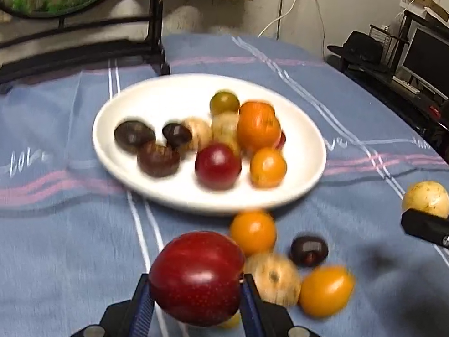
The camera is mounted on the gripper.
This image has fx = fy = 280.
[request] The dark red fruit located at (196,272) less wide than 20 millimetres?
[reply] No.
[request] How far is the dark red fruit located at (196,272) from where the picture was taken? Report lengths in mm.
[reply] 99 millimetres.
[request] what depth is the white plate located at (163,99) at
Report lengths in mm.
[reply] 354 millimetres.
